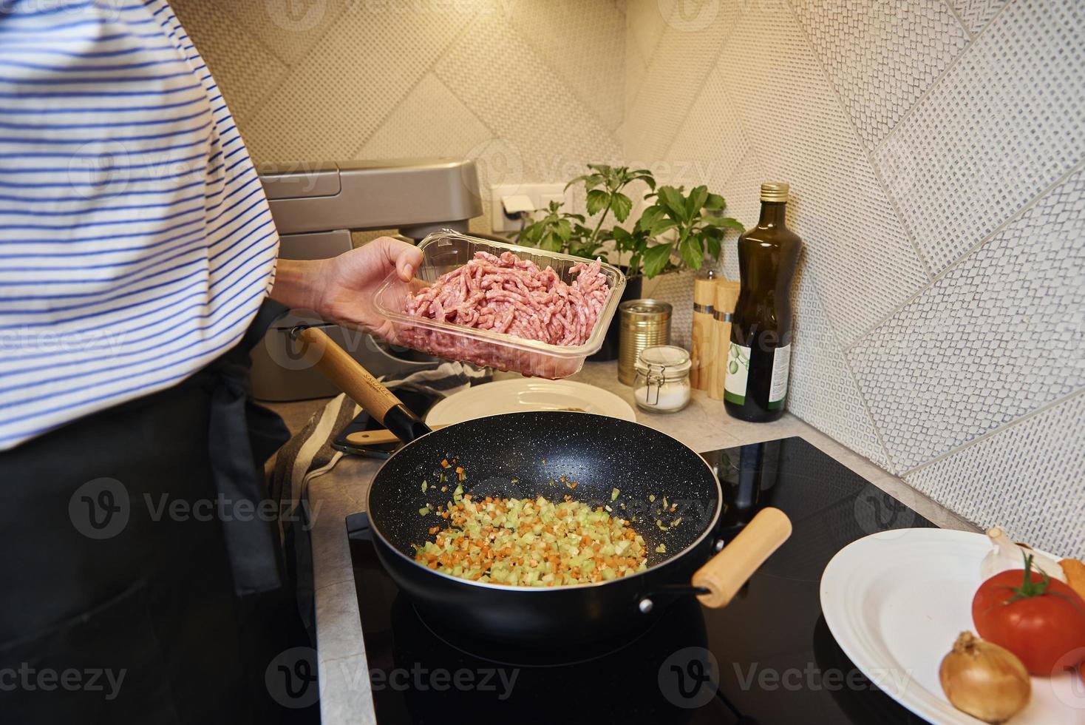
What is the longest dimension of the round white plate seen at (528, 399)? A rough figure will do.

Roughly 210 millimetres

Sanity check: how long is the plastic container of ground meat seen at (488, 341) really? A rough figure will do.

Roughly 189 millimetres

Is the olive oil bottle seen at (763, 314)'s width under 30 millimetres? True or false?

False

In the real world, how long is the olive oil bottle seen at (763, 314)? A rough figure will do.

Roughly 238 millimetres

